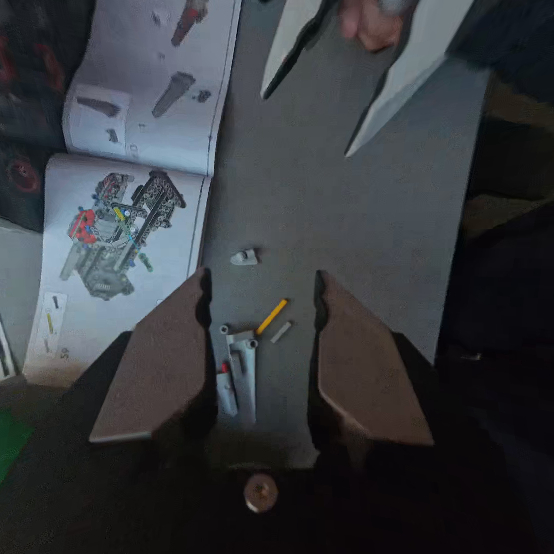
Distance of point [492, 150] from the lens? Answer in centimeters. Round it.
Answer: 39 cm
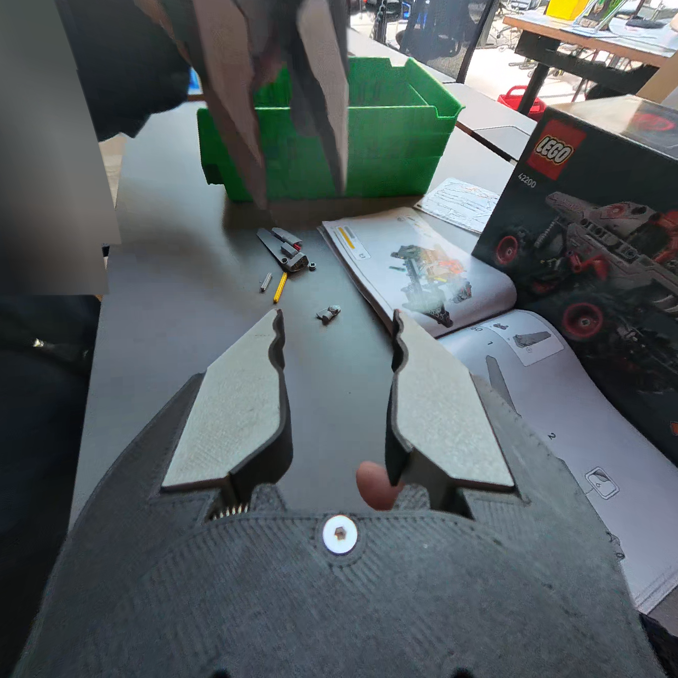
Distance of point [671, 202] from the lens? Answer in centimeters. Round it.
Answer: 16 cm
